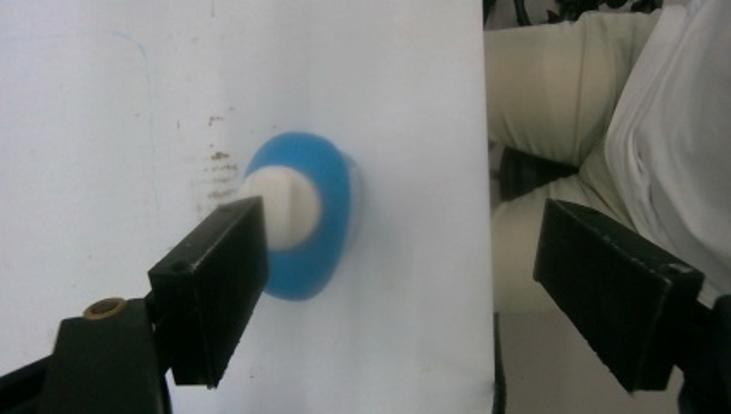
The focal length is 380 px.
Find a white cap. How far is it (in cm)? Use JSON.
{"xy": [278, 183], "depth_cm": 13.7}
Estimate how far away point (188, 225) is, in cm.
34.1
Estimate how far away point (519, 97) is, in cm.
45.0
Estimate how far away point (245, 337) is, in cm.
34.2
